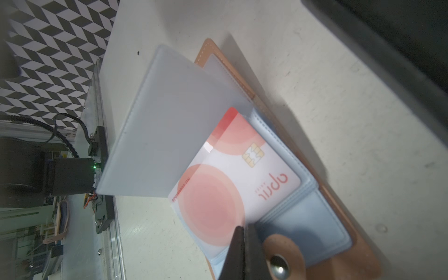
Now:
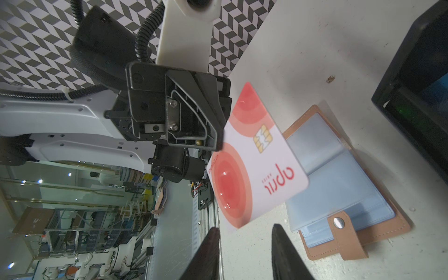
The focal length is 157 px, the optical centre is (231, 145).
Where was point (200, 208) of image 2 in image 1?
[99, 230]
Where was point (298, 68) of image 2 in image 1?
out of view
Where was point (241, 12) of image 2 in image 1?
out of view
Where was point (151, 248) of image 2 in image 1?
out of view
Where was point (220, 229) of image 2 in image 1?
[122, 261]
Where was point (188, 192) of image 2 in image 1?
[88, 207]
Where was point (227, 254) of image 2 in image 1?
out of view
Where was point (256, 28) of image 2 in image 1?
out of view
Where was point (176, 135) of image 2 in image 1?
moved
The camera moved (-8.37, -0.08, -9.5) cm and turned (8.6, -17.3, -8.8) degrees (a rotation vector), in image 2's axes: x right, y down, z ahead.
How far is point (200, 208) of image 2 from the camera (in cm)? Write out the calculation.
Same point in image 1: (99, 230)
Lens distortion: small, but non-square pixels can throw off triangulation
Estimated depth ≈ 39.9 cm
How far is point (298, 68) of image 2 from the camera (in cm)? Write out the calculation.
Same point in image 1: out of view, so can't triangulate
Estimated depth ≈ 27.6 cm
